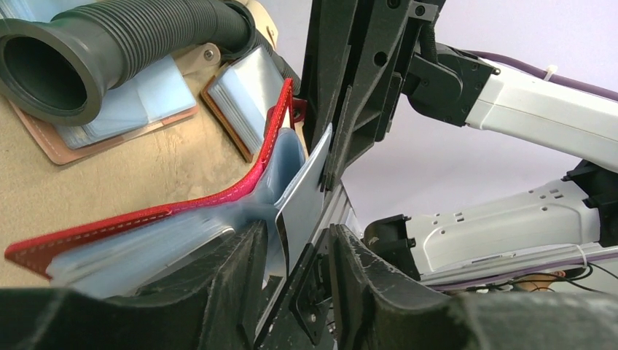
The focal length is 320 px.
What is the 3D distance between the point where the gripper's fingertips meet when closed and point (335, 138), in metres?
0.055

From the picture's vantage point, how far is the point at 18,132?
0.591 ft

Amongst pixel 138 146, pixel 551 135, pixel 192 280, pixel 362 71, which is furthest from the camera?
pixel 551 135

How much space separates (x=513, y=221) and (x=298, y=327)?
28.1 centimetres

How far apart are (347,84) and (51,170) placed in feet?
0.609

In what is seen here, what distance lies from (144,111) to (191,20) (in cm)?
9.1

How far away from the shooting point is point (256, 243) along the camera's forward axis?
0.124m

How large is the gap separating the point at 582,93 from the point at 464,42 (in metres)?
0.329

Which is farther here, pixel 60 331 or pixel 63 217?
pixel 63 217

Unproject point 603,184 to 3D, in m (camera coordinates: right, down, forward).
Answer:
(0.310, 0.008, 0.332)

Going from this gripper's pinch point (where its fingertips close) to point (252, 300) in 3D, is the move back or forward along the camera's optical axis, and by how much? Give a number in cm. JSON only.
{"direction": "back", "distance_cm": 3.2}

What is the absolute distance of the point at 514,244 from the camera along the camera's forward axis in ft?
1.199

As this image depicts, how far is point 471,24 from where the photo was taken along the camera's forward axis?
1.834ft

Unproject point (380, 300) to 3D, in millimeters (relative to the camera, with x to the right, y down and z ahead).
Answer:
(13, 24, 61)

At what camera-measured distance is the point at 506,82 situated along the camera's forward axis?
277mm

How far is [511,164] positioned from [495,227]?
328 mm

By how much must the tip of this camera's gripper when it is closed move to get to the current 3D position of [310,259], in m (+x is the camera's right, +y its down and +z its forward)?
(0.003, 0.097, 0.312)

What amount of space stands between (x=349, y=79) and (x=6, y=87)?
0.181 meters

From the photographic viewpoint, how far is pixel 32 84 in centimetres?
17.0

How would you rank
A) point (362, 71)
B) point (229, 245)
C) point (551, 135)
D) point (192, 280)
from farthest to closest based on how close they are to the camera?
1. point (551, 135)
2. point (362, 71)
3. point (229, 245)
4. point (192, 280)

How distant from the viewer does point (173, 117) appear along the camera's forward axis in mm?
291

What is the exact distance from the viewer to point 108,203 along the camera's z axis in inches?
8.55

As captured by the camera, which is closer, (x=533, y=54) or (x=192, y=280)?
(x=192, y=280)

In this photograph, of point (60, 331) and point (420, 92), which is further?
point (420, 92)

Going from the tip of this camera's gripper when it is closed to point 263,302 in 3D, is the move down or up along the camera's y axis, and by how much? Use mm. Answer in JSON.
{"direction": "down", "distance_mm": 114}

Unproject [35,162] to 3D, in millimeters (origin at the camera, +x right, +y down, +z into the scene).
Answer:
(-164, -8, 183)

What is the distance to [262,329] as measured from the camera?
330 millimetres
